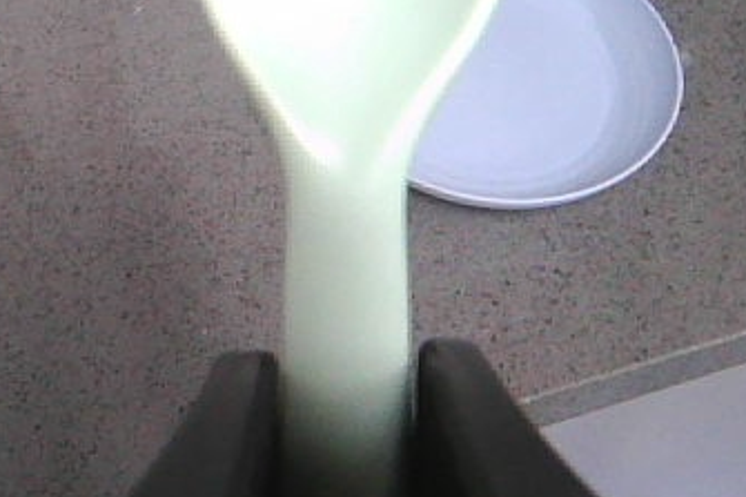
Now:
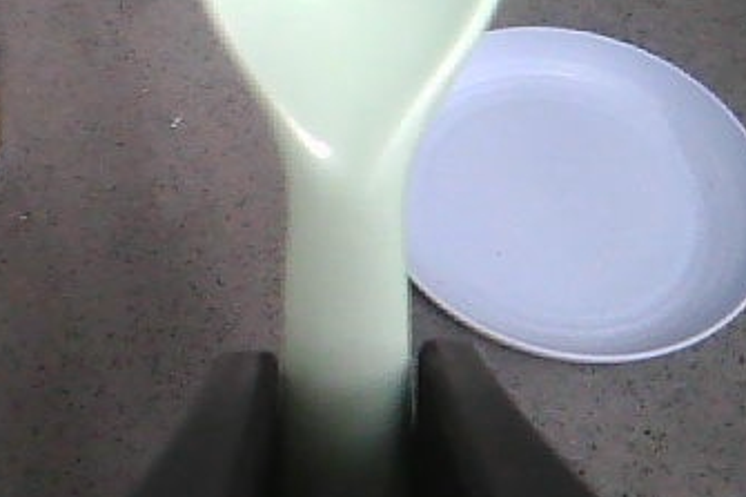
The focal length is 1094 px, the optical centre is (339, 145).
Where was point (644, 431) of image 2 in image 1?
[554, 270]
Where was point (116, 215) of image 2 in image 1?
[80, 88]
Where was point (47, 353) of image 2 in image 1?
[14, 202]
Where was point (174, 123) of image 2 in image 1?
[136, 11]
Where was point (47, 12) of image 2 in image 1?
out of view
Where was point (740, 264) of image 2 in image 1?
[647, 128]
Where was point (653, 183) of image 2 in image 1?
[574, 64]
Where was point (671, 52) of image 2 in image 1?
out of view
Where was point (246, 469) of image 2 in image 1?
on the gripper
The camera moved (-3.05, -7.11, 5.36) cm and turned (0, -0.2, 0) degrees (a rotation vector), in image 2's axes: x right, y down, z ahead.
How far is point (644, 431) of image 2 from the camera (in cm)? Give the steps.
In image 1: (554, 270)
Lens distortion: small
Corrected for the turn = (554, 270) rotated by (0, 0.2, 0) degrees = (558, 270)
Disparity in y = 270 - 431 = -161 px
Pixels from centre = 270 - 145 = 125 px
Depth = (focal length × move down - pixels from centre × move ahead) / disparity = (1094 × (-7.11) - 125 × 5.36) / (-161) = (-7778.34 - 670) / (-161) = -8448.34 / (-161) = 52.5 cm
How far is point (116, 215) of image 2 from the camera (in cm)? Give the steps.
In image 1: (80, 88)
Lens distortion: small
Corrected for the turn = (80, 88) rotated by (0, 0.2, 0) degrees = (84, 88)
Disparity in y = 88 - 215 = -127 px
Pixels from centre = 88 - 145 = -57 px
Depth = (focal length × move down - pixels from centre × move ahead) / disparity = (1094 × (-7.11) - (-57) × 5.36) / (-127) = (-7778.34 - (-305.52)) / (-127) = -7472.82 / (-127) = 58.8 cm
